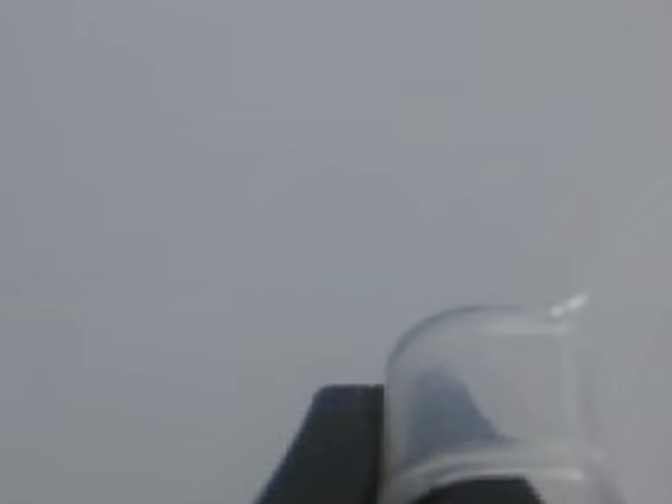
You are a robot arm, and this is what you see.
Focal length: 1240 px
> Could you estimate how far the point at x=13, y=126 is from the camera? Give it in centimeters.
about 37.3 centimeters
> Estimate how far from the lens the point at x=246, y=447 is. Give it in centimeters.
about 38.8 centimeters
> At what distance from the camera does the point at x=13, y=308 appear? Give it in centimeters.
about 37.4 centimeters
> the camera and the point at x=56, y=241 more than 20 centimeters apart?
yes
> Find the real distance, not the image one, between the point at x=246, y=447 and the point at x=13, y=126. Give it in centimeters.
about 12.0 centimeters
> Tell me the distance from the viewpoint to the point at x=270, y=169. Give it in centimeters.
about 38.5 centimeters
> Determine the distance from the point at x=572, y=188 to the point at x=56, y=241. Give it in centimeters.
about 16.2 centimeters
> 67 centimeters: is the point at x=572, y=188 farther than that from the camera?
no
